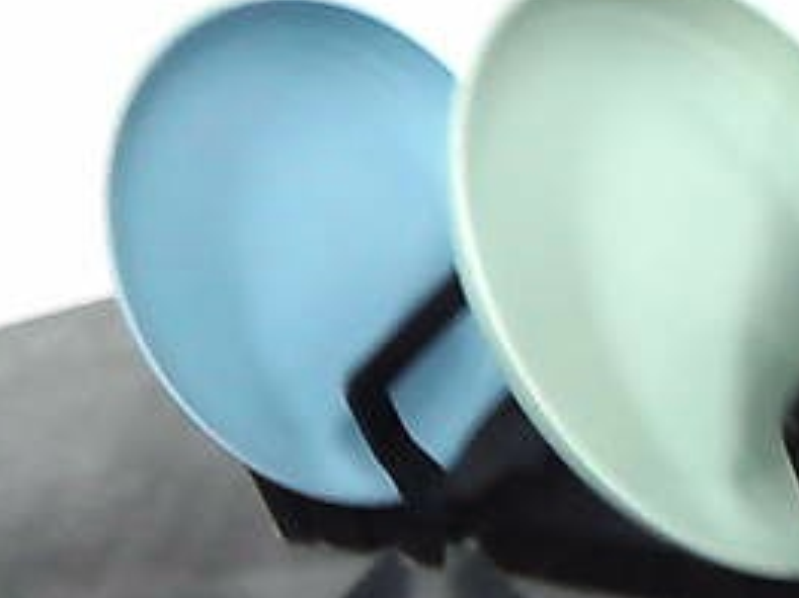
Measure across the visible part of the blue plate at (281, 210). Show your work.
Physical size ≈ 19.1 cm
Edge pixels: (281, 1), (281, 481)
Size in pixels = 481 - 1 = 480 px
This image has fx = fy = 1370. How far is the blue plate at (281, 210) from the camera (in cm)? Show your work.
Depth = focal length × physical size / size in pixels = 1370 × 19.1 / 480 = 54.5 cm
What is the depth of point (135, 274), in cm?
47.8
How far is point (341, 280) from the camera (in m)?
0.55
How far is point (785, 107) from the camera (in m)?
0.48
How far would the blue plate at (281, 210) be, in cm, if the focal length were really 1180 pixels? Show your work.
Depth = focal length × physical size / size in pixels = 1180 × 19.1 / 480 = 47.0 cm
